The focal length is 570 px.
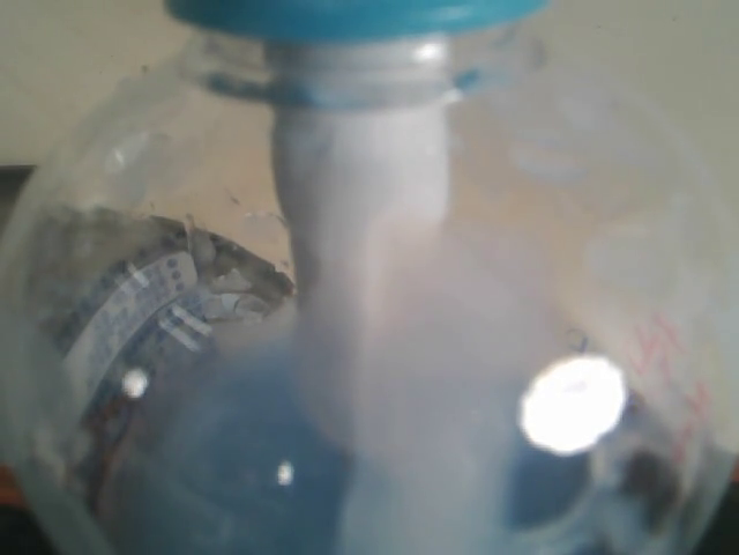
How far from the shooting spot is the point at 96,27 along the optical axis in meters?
0.466

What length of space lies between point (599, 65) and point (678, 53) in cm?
5.1

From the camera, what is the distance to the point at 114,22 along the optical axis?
47.8 centimetres

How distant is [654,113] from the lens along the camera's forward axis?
408 mm

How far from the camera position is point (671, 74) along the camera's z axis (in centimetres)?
39.0

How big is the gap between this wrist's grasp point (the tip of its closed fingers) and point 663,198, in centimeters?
38.8

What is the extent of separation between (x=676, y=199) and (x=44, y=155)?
16.88 inches

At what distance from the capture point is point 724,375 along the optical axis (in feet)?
1.090

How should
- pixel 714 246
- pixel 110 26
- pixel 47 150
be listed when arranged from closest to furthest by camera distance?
pixel 47 150 → pixel 714 246 → pixel 110 26

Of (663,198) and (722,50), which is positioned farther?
(663,198)

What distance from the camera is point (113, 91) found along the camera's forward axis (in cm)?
40.5

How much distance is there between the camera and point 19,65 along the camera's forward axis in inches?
15.83

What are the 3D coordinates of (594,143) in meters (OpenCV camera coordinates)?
(0.172, -0.085, 0.436)

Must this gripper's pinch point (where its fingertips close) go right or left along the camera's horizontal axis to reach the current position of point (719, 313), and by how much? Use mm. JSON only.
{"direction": "right", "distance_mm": 228}

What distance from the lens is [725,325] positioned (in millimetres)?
367

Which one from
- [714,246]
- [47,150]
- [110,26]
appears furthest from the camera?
[110,26]

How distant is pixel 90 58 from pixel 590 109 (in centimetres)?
37.7

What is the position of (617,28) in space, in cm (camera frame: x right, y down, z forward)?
(17.2, -15.7, 39.7)

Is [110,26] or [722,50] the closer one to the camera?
[722,50]

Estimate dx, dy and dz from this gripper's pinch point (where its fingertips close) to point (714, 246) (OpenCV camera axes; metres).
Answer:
(0.255, -0.040, 0.305)

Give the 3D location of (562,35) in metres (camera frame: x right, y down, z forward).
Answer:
(0.143, -0.161, 0.420)

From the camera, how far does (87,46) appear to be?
0.441 meters

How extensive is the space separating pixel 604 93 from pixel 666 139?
0.180ft

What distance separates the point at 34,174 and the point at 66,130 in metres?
0.046

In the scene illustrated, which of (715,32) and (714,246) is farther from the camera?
(714,246)

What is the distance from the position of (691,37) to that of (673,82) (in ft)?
0.098
